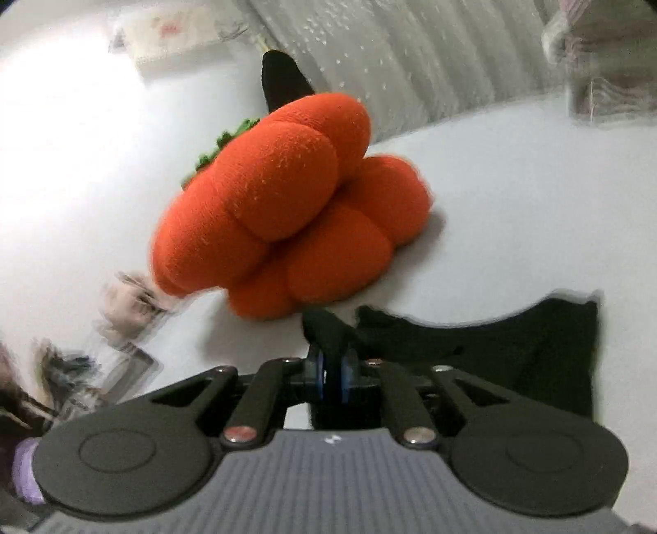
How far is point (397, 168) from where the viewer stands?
34.3cm

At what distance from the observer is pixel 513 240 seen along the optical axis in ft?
0.912

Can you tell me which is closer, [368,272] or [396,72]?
[368,272]

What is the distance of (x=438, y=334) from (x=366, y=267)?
0.124 meters

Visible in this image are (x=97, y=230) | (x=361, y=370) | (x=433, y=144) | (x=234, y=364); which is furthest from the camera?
(x=97, y=230)

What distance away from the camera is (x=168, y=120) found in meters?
1.448

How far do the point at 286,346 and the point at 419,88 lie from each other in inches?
80.38

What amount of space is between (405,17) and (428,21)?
0.155 meters

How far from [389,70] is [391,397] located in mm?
2167

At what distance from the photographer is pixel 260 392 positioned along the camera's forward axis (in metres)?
0.077

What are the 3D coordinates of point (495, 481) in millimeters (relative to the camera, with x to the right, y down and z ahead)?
(30, 38, 40)

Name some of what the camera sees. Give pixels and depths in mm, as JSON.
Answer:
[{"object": "black garment", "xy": [493, 349], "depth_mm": 169}]

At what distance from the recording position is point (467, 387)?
0.079 metres

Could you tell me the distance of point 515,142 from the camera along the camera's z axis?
50.9 cm

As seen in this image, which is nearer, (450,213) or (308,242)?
(308,242)

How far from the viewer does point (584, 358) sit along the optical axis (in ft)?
0.436

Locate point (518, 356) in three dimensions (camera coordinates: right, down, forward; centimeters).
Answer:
(11.7, 5.2, 15.8)

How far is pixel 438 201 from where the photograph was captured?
41.8 centimetres
